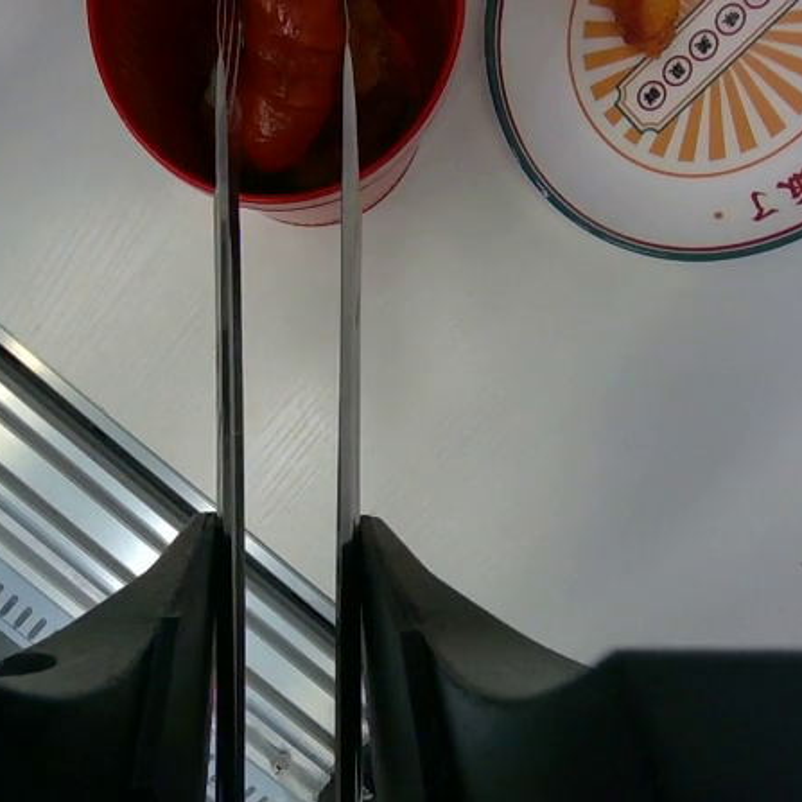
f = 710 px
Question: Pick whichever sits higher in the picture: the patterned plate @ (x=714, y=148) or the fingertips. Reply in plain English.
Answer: The patterned plate @ (x=714, y=148) is higher in the picture.

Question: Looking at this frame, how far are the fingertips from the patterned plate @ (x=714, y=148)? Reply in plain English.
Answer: The distance separating the patterned plate @ (x=714, y=148) from the fingertips is 29.9 centimetres.

